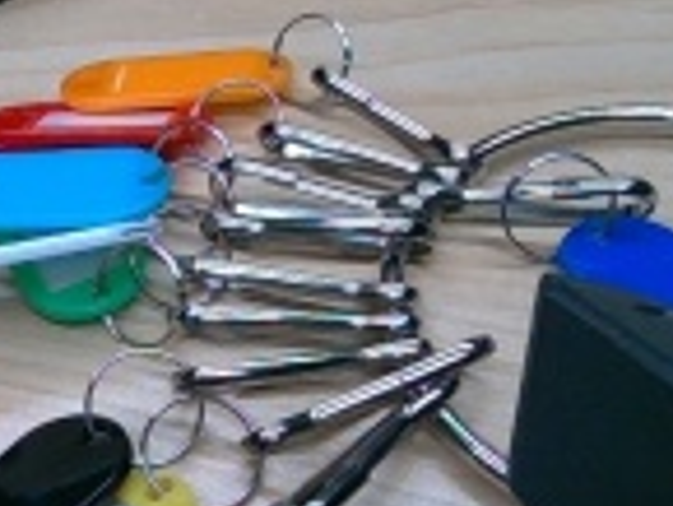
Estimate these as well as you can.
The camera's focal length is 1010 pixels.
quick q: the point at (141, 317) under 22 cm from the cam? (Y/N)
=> Y
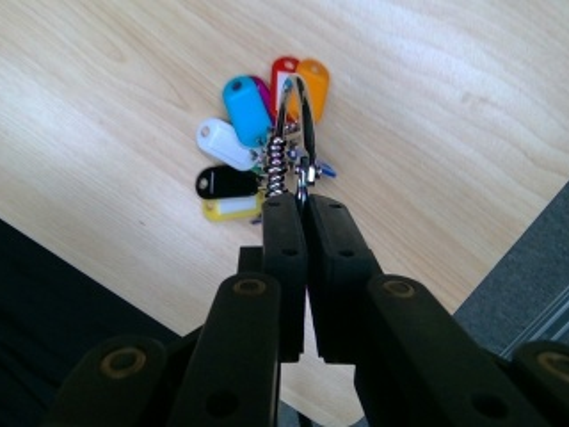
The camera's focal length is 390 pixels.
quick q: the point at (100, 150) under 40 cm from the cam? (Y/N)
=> Y
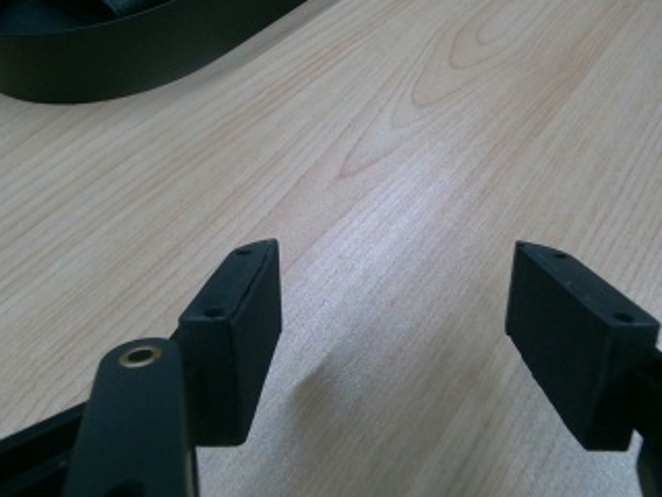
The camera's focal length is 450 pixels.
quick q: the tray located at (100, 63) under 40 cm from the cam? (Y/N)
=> Y
